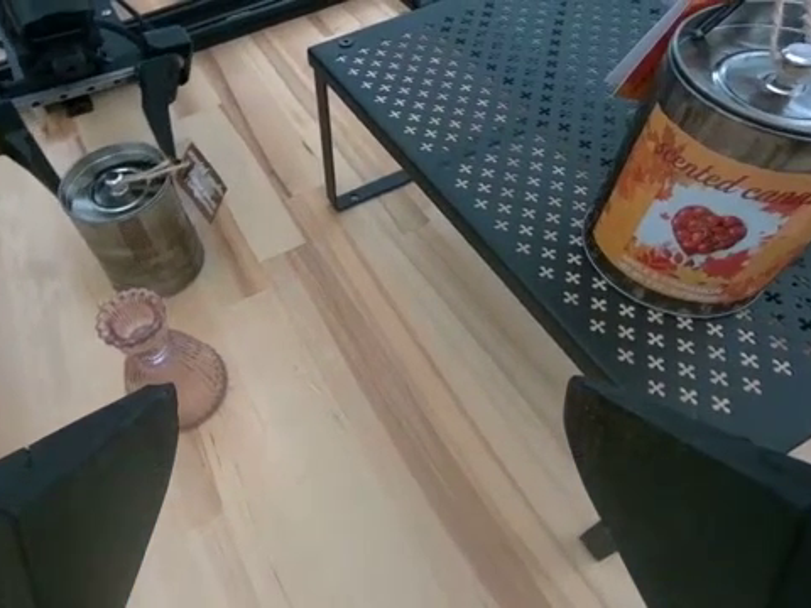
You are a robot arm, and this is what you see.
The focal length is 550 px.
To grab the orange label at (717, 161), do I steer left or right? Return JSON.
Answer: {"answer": "right"}
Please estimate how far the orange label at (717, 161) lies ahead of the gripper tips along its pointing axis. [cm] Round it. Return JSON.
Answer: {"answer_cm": 8}
